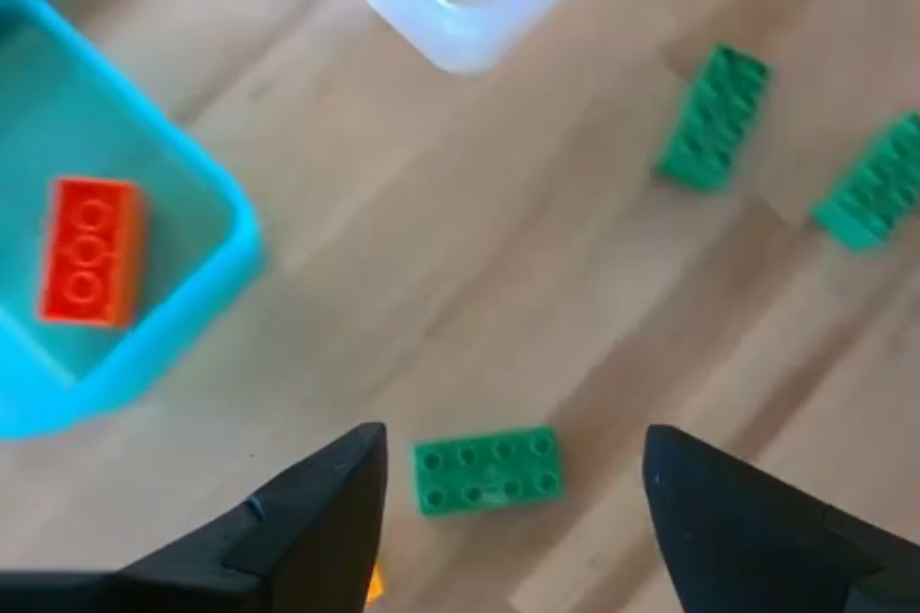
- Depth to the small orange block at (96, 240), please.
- It's roughly 267 mm from the lens.
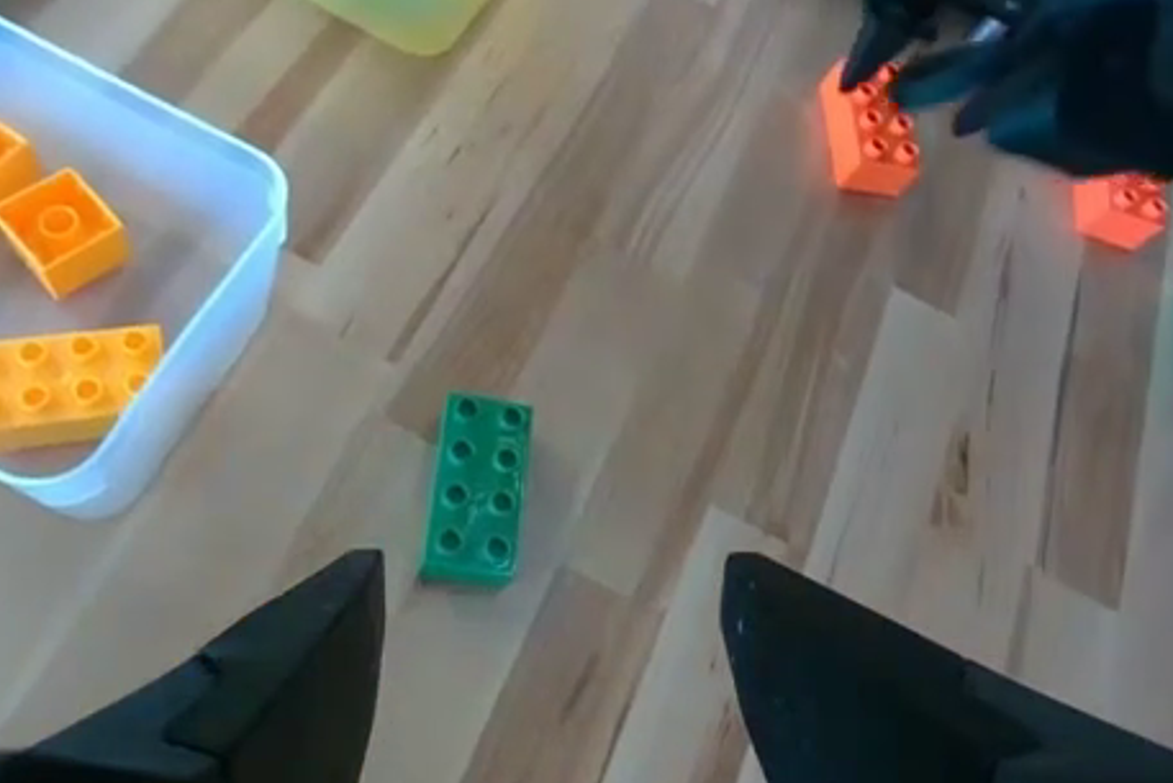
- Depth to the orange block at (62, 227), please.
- It's roughly 294 mm from the lens.
